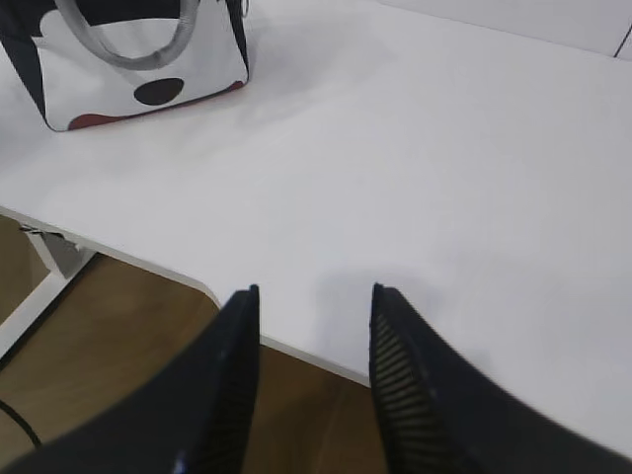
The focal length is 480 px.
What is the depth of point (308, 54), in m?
0.650
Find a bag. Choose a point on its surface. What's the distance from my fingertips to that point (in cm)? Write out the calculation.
Where the fingertips would meet: at (313, 320), depth ~ 12.1 cm
Bag: at (95, 61), depth ~ 45.5 cm
Ahead = object depth - fingertip depth = 45.5 - 12.1 = 33.4 cm
Right of the fingertips ~ -20.6 cm
Down from the fingertips ~ -17.2 cm
Total distance = sqrt(ahead**2 + right**2 + down**2) = sqrt(33.4**2 + (-20.6)**2 + (-17.2)**2) = 42.8 cm
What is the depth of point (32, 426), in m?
1.080
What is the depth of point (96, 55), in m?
0.451
